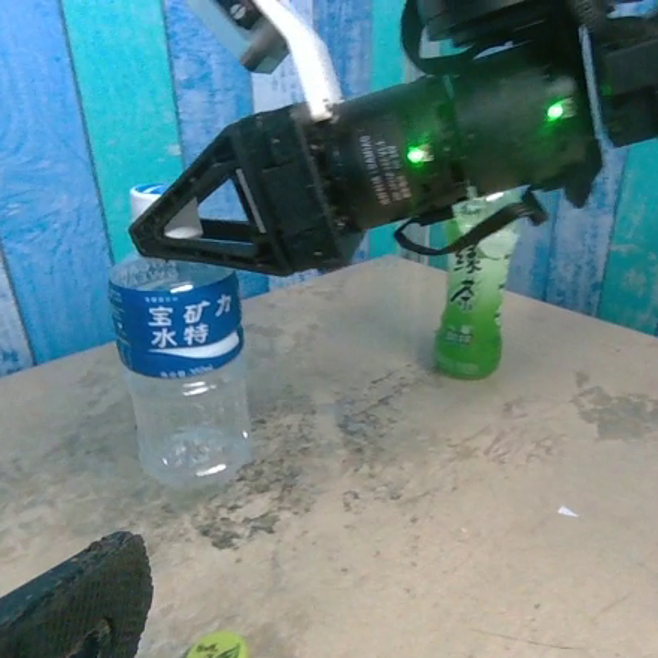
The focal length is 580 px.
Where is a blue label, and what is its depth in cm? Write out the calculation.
Position in the image: (175, 334)
Edges: (116, 332), (238, 323)
Size in the image = sqrt((238 - 116)**2 + (332 - 323)**2) = 122 px
True size ~ 5.7 cm
Distance = focal length * true size / size in the image = 580 * 5.7 / 122 = 27.1 cm
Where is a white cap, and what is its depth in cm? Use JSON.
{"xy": [185, 227], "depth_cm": 27.1}
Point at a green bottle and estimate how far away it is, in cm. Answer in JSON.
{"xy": [470, 329], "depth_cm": 54.0}
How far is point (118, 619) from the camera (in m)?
0.09
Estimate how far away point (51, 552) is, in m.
0.35
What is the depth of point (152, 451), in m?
0.32
